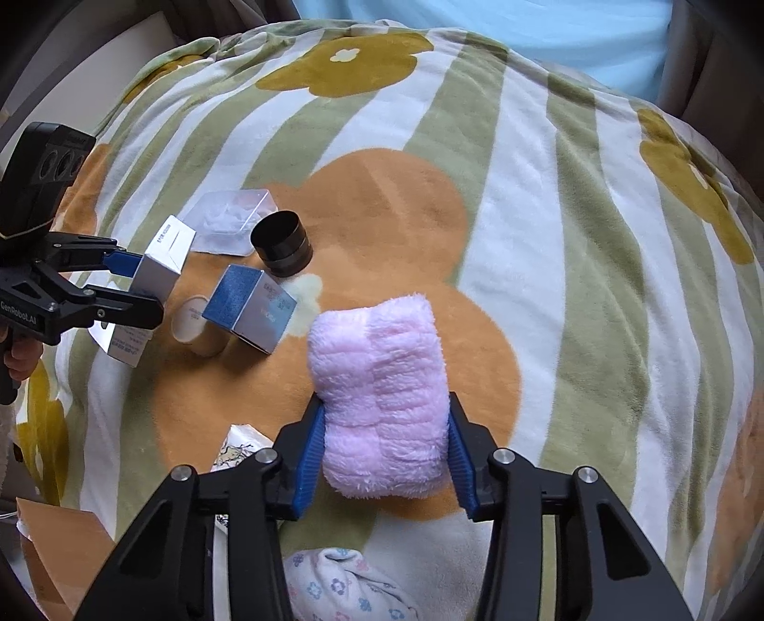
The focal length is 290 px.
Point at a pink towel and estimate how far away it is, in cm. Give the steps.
Location: (375, 363)
Edge pixels: (325, 409), (448, 391)
Span in the image = √((448 - 325)² + (409 - 391)²) = 124 px
Actual span ≈ 4.6 cm
Depth = focal length · actual span / span in the image = 290 · 4.6 / 124 = 10.8 cm
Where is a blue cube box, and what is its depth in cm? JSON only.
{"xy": [250, 305], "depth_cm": 14.3}
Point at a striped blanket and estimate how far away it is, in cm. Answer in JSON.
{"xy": [579, 242], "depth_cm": 17.1}
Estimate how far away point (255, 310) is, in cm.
14.6
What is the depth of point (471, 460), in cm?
7.7
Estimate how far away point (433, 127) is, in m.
0.219
